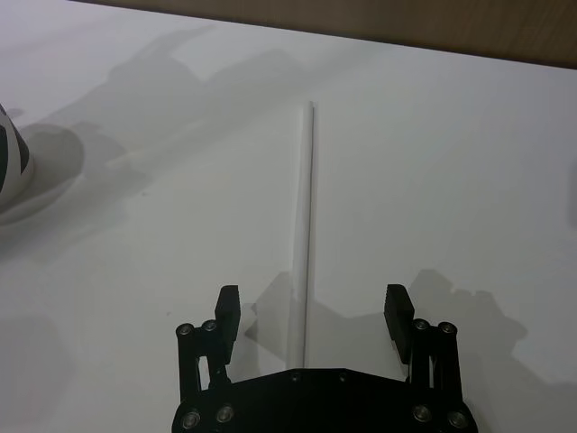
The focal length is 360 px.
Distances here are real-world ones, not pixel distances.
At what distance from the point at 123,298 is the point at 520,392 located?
21.4 centimetres

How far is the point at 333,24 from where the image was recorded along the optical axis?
34.3 centimetres

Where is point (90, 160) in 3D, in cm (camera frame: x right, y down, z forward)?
(-14.3, -4.1, 25.3)

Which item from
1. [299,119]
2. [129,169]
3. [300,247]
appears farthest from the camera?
[299,119]

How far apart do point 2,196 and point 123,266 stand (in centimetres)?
9.4

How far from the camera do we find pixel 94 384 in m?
0.17

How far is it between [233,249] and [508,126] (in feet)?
0.77

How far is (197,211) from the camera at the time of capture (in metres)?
0.23

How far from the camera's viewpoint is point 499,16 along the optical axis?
30.0 centimetres

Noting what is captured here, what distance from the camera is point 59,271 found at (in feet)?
0.67

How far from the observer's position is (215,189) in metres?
0.24

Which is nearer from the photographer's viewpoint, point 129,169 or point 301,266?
point 301,266

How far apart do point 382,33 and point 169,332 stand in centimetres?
31.9

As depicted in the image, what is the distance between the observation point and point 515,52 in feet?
1.05

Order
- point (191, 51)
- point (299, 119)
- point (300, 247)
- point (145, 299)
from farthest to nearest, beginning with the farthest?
point (191, 51)
point (299, 119)
point (300, 247)
point (145, 299)

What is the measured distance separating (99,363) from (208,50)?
0.28m

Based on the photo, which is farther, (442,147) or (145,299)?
(442,147)

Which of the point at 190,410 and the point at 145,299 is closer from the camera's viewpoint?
the point at 190,410

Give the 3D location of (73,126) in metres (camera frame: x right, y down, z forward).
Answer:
(-0.168, -0.070, 0.272)

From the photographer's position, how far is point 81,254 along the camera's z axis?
21.1 cm

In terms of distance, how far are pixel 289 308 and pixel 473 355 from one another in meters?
0.10

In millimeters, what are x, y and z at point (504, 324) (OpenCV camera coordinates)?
(119, 60, 195)

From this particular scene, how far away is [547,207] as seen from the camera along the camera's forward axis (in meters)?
0.24
